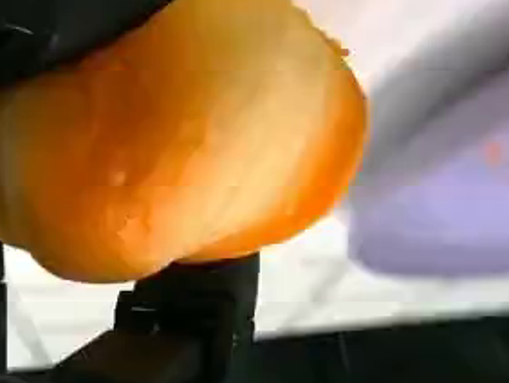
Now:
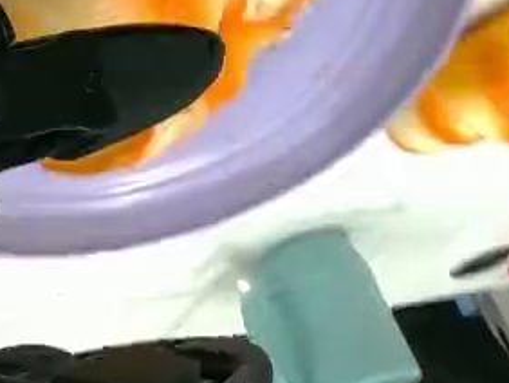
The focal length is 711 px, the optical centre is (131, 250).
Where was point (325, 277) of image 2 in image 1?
out of view
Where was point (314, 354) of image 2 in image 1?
out of view
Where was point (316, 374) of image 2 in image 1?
out of view
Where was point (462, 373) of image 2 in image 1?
out of view
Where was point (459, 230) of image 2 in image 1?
out of view
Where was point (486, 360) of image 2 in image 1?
out of view
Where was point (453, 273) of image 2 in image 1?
out of view
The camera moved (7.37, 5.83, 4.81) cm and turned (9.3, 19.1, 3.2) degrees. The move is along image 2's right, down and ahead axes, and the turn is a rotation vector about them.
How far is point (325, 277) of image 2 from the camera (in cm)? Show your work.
Same point in image 1: out of view, so can't triangulate
Depth: about 42.3 cm
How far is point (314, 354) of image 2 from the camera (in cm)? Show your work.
Same point in image 1: out of view, so can't triangulate
Depth: about 40.1 cm
